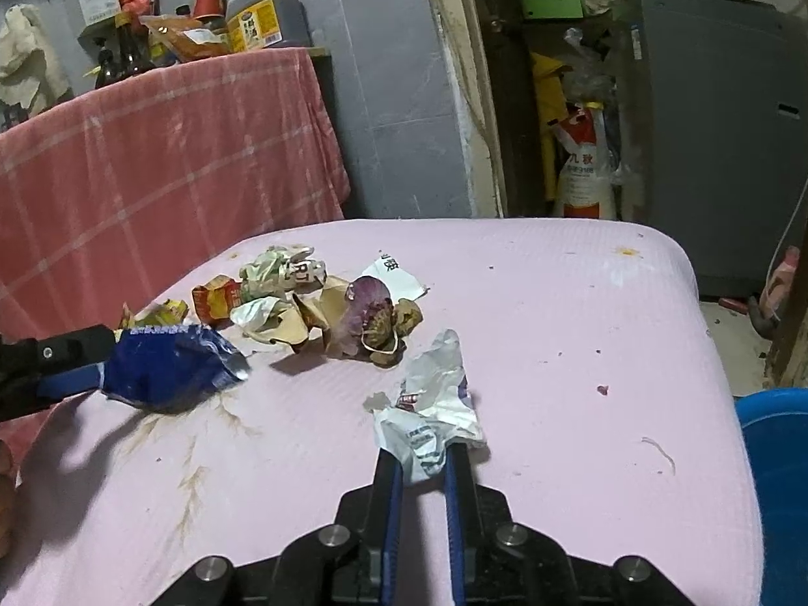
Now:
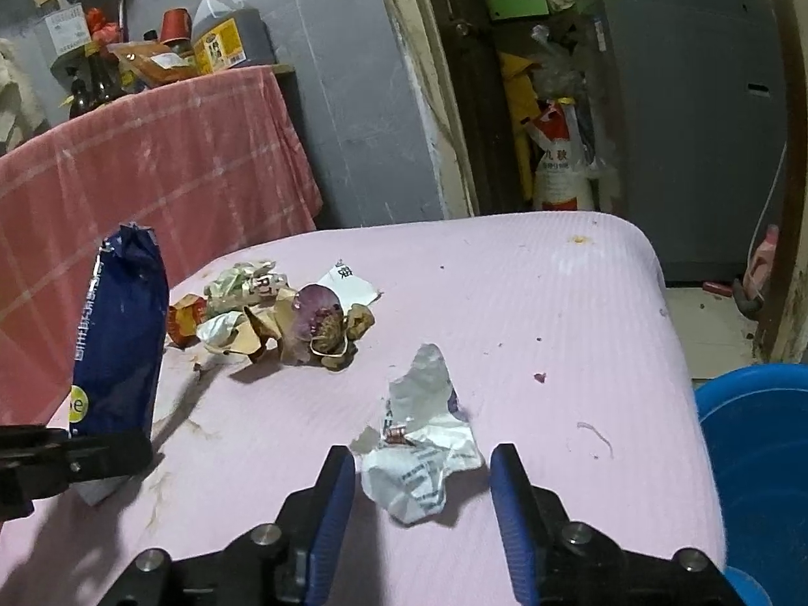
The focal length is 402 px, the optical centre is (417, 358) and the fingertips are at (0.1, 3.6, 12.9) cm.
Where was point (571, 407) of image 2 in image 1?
[632, 421]
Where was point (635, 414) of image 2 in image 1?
[691, 434]
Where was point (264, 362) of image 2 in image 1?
[307, 353]
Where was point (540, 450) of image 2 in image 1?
[602, 461]
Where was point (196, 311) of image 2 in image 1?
[229, 293]
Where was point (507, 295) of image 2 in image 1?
[561, 302]
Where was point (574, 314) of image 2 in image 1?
[630, 328]
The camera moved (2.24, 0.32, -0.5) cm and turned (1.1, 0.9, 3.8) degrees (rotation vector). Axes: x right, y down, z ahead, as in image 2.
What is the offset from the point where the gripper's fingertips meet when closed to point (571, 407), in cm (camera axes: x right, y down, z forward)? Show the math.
Same point in image 1: (632, 421)
Lens distortion: too large to triangulate
Depth ≈ 13.2 cm
Right of the camera ≈ 5.4 cm
Down from the camera ≈ 1.7 cm
From the fingertips = (right, down, depth) - fingertips = (5.4, 1.7, 13.2) - (0.1, 3.6, 12.9) = (5.3, -1.9, 0.3) cm
Between the fingers? no
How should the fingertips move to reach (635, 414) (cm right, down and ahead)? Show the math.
Same point in image 1: (691, 434)
Lens distortion: too large to triangulate
Depth ≈ 12.1 cm
Right of the camera ≈ 7.4 cm
Down from the camera ≈ 1.9 cm
From the fingertips = (right, down, depth) - fingertips = (7.4, 1.9, 12.1) - (0.1, 3.6, 12.9) = (7.3, -1.7, -0.8) cm
Between the fingers? no
